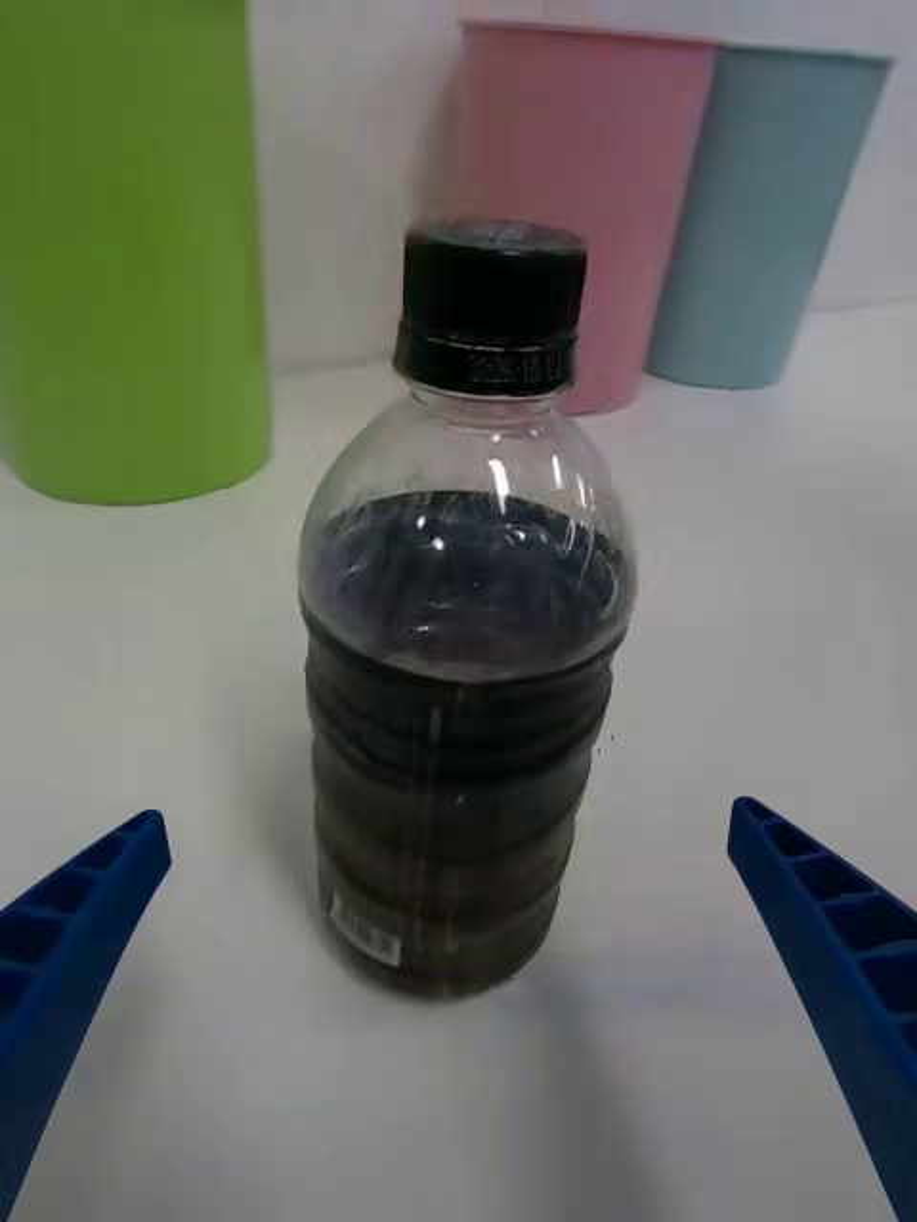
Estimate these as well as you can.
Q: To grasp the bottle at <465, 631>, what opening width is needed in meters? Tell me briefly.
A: Around 0.063 metres, I'd say.
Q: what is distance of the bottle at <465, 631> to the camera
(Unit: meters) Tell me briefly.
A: The bottle at <465, 631> sits about 0.128 metres away.
